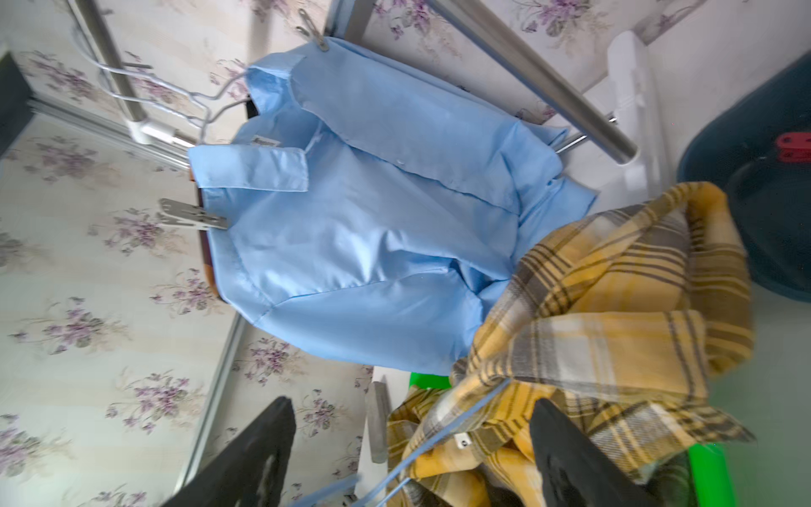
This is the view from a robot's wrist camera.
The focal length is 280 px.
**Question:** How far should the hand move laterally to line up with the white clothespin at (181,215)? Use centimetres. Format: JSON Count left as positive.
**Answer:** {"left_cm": 21.7}

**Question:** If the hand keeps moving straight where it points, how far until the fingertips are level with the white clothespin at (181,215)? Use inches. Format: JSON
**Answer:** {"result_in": 7.5}

